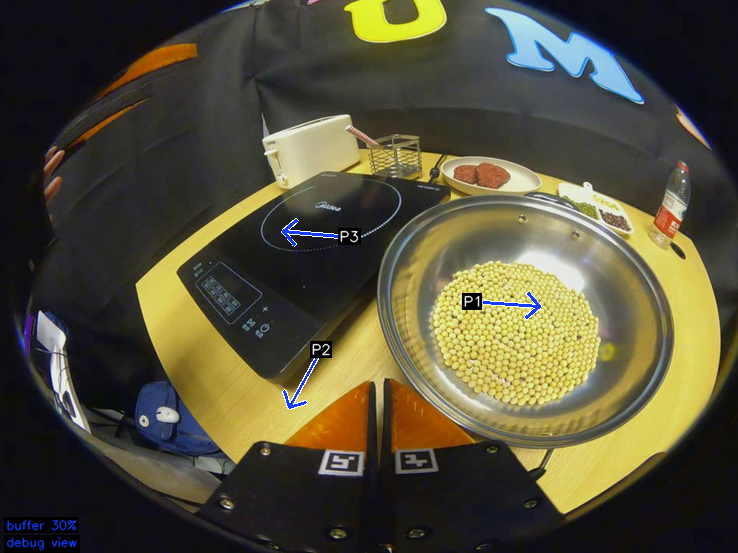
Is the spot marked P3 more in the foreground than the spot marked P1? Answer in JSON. {"value": false}
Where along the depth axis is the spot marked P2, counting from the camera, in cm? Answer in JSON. {"value_cm": 18}
